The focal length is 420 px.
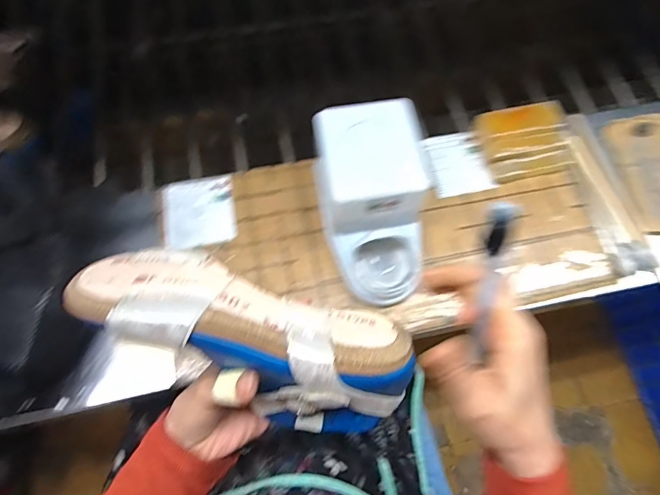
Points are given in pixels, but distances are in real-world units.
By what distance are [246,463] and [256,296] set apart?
21.7cm

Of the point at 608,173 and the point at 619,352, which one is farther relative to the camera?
the point at 619,352

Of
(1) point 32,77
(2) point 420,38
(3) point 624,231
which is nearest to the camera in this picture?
(3) point 624,231

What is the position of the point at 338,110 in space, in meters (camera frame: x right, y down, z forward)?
(0.008, -0.139, 0.430)

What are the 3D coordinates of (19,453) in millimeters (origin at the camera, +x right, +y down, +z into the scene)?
(-732, 487, 1016)

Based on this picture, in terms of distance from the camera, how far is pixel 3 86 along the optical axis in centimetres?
57.9

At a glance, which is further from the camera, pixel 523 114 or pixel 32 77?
pixel 32 77

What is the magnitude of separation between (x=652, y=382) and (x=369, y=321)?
4.010 feet

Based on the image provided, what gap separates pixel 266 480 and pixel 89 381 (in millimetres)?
213

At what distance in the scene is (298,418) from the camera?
317 millimetres

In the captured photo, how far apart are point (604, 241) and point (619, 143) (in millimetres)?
144

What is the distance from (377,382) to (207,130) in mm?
930

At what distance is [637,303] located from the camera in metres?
1.12

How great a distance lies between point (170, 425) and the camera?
0.32 meters

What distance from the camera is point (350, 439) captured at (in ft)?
1.55

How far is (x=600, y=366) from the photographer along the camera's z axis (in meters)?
1.20

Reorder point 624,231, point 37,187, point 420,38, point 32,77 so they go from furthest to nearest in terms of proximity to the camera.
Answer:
1. point 420,38
2. point 32,77
3. point 624,231
4. point 37,187

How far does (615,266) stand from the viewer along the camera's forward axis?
47.5 cm

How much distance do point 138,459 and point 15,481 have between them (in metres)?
1.00

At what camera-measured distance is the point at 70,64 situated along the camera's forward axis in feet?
2.19

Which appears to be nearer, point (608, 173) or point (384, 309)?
point (384, 309)

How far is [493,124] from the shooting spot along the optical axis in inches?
21.28

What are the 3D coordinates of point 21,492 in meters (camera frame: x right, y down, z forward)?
(-0.743, 0.591, 1.036)
